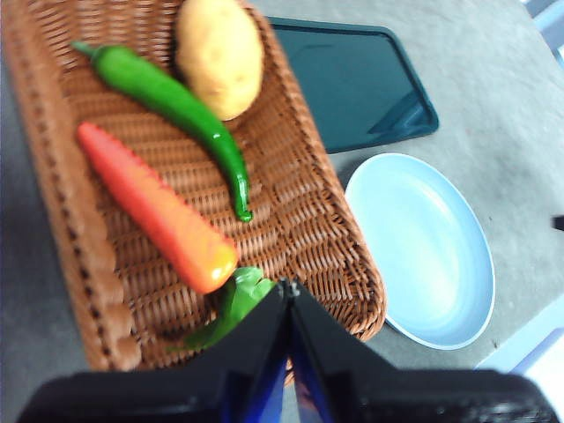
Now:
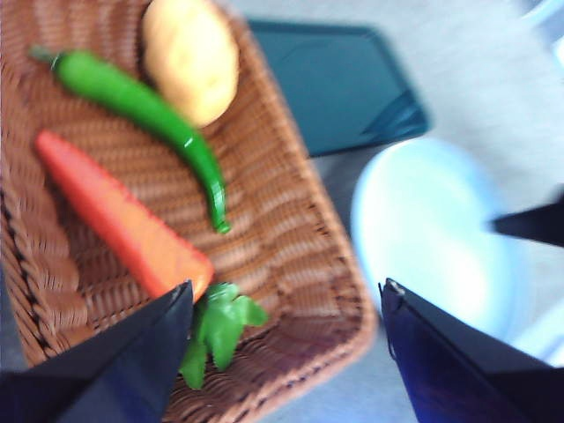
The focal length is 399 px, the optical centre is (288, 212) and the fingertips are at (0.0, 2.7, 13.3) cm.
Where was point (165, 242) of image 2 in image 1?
[197, 227]
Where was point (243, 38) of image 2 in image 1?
[269, 37]
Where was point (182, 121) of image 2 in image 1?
[211, 114]
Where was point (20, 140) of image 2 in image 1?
[64, 129]
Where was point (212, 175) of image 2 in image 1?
[236, 167]
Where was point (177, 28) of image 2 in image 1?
[210, 26]
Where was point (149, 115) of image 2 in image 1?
[181, 109]
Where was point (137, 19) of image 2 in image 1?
[171, 20]
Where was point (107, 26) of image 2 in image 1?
[143, 25]
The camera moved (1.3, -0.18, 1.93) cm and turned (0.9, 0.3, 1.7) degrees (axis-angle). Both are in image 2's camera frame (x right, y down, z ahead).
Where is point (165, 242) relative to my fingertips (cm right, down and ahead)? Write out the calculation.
Same point in image 1: (197, 227)
Lens distortion: small
With the camera's turn undone = (197, 227) rotated by (-0.9, -0.3, -1.7) degrees = (195, 236)
Disparity in x = 195 - 165 = 30 px
Pixels from centre = 195 - 288 = -93 px
Depth = (focal length × move right - pixels from centre × move ahead) / disparity = (399 × 1.3 - (-93) × 1.93) / 30 = (518.7 - (-179.49)) / 30 = 698.19 / 30 = 23.3 cm
Right of the camera = (x - centre x) × depth / focal length = (165 - 288) × 23.3 / 399 = -7.2 cm
Down from the camera = (y - centre y) × depth / focal length = (242 - 212) × 23.3 / 399 = 1.8 cm
From the fingertips = (right, down, depth) - fingertips = (-7.2, 1.8, 23.3) - (0.0, 2.7, 13.3) = (-7.2, -0.9, 10.0) cm
If I closed now, would that point be between the fingertips? no
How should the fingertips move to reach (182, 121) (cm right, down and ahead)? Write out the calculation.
Same point in image 1: (211, 114)
Lens distortion: small
With the camera's turn undone = (211, 114) rotated by (-0.9, -0.3, -1.7) degrees = (206, 123)
Disparity in x = 206 - 182 = 24 px
Pixels from centre = 206 - 288 = -82 px
Depth = (focal length × move right - pixels from centre × move ahead) / disparity = (399 × 1.3 - (-82) × 1.93) / 24 = (518.7 - (-158.26)) / 24 = 676.96 / 24 = 28.2 cm
Right of the camera = (x - centre x) × depth / focal length = (182 - 288) × 28.2 / 399 = -7.5 cm
Down from the camera = (y - centre y) × depth / focal length = (121 - 212) × 28.2 / 399 = -6.4 cm
From the fingertips = (right, down, depth) - fingertips = (-7.5, -6.4, 28.2) - (0.0, 2.7, 13.3) = (-7.5, -9.1, 14.9) cm
If I closed now, would that point be between the fingertips? no
